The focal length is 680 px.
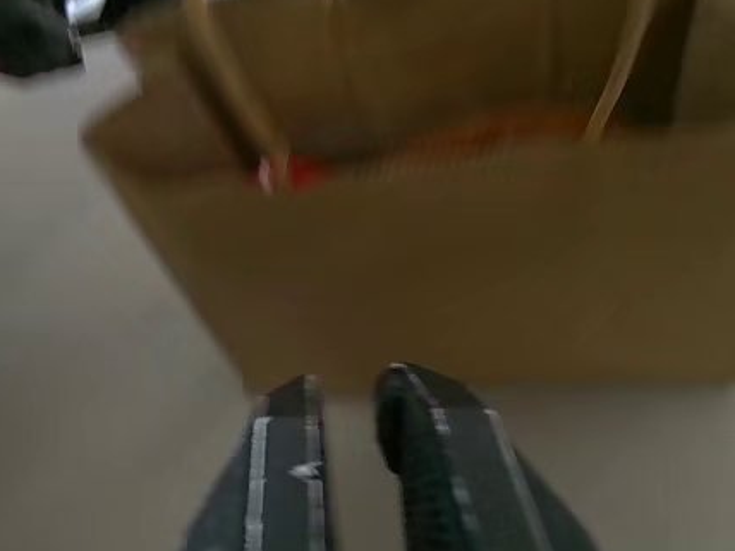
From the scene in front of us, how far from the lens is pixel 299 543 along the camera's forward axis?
59mm

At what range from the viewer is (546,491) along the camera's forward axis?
70 mm

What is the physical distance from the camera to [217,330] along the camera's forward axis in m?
0.243

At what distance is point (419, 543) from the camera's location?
0.071 meters

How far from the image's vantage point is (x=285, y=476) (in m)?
0.066

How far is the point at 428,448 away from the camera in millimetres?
74

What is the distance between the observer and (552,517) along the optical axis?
0.218 ft

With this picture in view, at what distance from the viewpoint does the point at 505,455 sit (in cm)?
7.2
